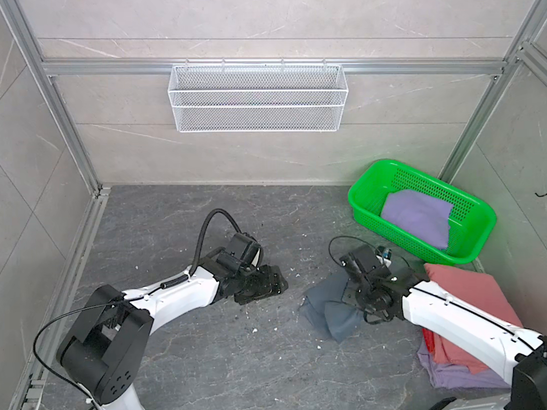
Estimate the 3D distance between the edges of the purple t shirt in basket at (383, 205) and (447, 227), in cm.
19.4
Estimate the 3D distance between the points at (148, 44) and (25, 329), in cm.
76.7
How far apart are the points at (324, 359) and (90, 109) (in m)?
0.921
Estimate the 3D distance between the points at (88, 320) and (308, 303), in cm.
58.7
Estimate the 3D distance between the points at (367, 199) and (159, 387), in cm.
81.1
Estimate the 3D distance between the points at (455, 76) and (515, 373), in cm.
80.9
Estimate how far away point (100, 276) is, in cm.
101.0
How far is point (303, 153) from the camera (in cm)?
117.8
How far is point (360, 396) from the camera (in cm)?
81.6
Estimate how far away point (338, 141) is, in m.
1.135
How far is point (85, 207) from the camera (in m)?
1.239
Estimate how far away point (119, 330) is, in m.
0.466
